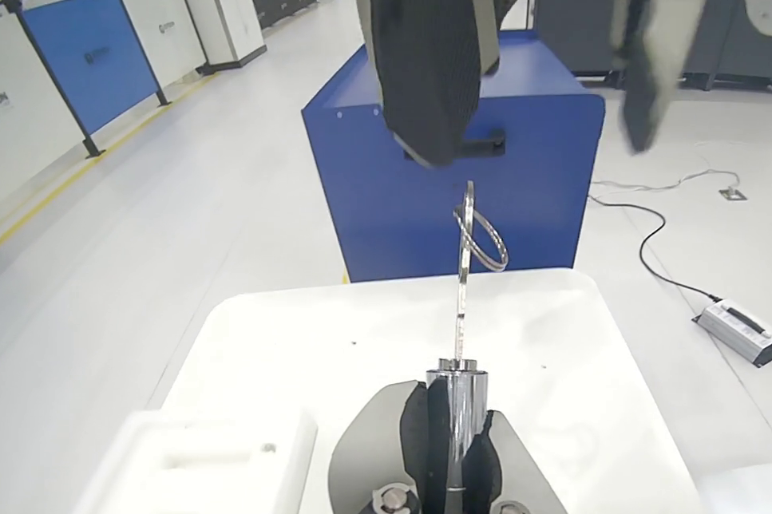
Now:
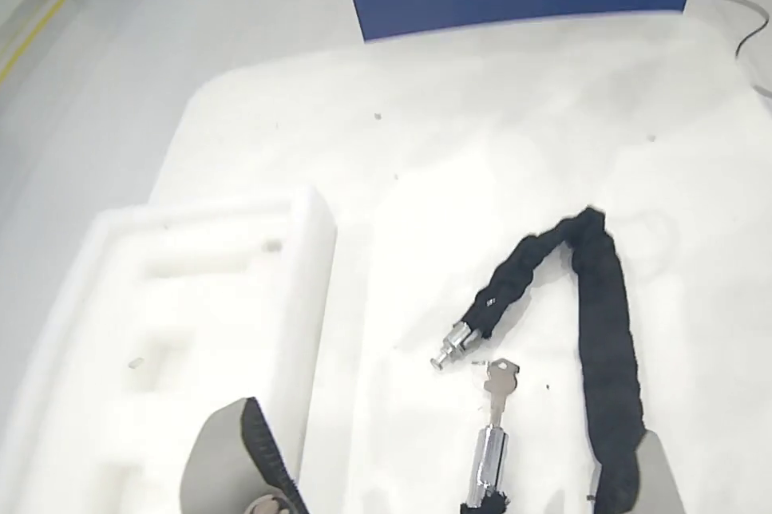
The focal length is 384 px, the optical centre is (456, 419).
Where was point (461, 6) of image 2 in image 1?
[419, 259]
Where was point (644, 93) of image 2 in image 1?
[541, 331]
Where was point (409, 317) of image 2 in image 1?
hidden
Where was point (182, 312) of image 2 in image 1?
[192, 496]
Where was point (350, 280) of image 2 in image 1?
[325, 469]
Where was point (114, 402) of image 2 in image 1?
out of view
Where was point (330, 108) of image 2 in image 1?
[319, 332]
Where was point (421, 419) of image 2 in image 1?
out of view
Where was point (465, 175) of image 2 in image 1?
hidden
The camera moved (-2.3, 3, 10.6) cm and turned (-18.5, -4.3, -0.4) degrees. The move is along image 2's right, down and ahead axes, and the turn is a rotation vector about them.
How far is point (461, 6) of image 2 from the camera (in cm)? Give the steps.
Match in image 1: (419, 259)
Lens distortion: too large to triangulate
Depth ≈ 42.3 cm
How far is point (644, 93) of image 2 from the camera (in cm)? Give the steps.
Match in image 1: (541, 331)
Lens distortion: too large to triangulate
Depth ≈ 34.0 cm
